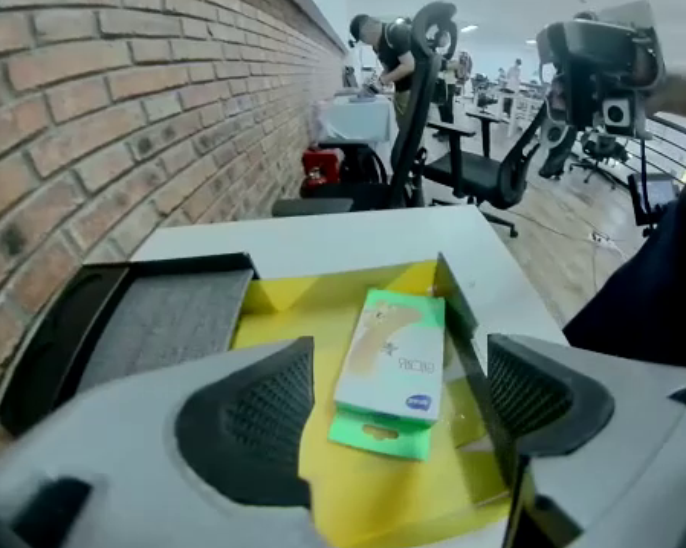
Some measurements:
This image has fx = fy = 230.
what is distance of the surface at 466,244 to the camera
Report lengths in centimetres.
27.8 cm
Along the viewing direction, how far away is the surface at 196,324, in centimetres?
18.1 cm
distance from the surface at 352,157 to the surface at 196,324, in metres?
1.211 m
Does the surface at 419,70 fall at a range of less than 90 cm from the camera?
yes
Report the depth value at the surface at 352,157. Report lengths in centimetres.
117.3 cm
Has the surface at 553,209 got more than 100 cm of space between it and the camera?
yes
